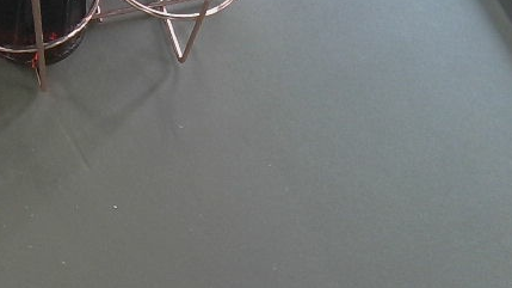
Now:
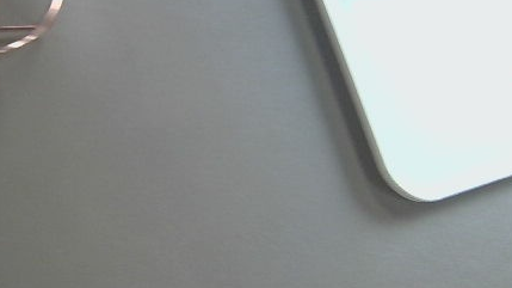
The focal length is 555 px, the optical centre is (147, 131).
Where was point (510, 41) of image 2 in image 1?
out of view
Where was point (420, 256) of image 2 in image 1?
out of view
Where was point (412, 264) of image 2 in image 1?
out of view
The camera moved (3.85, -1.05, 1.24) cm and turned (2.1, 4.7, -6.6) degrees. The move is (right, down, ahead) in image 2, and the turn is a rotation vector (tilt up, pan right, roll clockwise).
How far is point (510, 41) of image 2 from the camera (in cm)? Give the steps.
In image 1: out of view, so can't triangulate
Estimated depth ≈ 45.9 cm
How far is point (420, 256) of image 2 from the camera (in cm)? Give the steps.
In image 1: out of view, so can't triangulate
Estimated depth ≈ 37.2 cm
